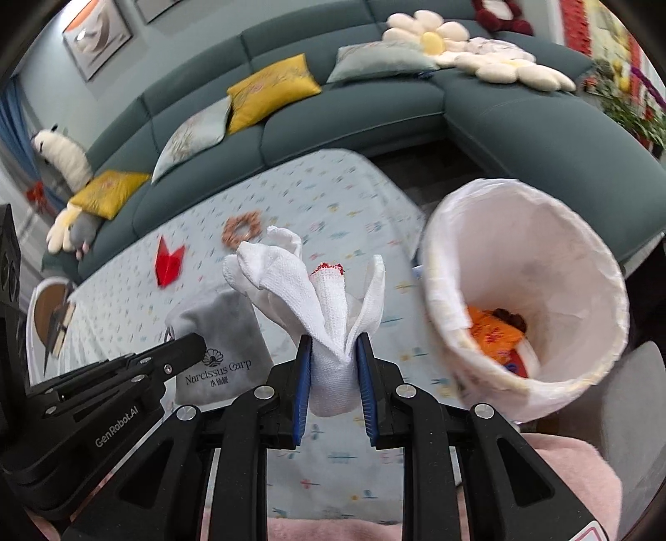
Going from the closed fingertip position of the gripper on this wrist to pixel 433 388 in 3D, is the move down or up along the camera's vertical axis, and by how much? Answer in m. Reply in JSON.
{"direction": "down", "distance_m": 0.055}

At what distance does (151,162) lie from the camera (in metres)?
1.172

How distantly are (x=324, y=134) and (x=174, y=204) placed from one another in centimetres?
64.6

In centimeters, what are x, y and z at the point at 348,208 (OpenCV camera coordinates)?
(1.9, -10.1, 35.3)

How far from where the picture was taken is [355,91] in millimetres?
770

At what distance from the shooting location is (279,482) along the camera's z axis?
0.180m

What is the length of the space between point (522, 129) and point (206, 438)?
758 mm

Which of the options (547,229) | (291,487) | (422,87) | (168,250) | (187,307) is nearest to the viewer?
(187,307)

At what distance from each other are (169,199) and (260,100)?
55.6 cm

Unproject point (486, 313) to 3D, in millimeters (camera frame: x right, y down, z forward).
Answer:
(262, 58, 389)

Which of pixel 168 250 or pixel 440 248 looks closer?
pixel 440 248

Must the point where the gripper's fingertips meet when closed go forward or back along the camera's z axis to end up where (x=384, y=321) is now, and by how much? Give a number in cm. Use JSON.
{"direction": "forward", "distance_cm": 11.5}

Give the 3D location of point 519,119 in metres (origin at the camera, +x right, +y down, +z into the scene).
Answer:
(0.483, -0.421, 0.445)

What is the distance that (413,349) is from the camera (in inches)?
8.64

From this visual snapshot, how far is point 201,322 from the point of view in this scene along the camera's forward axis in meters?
0.149

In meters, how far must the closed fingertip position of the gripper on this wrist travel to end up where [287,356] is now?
0.141

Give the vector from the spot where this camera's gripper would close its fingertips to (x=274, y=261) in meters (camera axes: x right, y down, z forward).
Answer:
(-0.029, -0.045, -0.013)

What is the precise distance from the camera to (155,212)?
87.9 cm

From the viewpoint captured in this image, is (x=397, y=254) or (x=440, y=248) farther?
(x=397, y=254)

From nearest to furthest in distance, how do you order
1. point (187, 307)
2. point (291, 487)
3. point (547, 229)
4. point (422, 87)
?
point (187, 307)
point (291, 487)
point (547, 229)
point (422, 87)

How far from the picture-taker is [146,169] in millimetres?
1183

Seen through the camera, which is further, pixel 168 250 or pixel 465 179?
pixel 465 179

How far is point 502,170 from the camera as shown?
1.729 ft

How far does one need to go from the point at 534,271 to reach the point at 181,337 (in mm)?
445

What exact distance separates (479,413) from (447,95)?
3.295 ft

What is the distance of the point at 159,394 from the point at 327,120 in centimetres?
90.8

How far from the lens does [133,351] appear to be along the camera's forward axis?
332mm
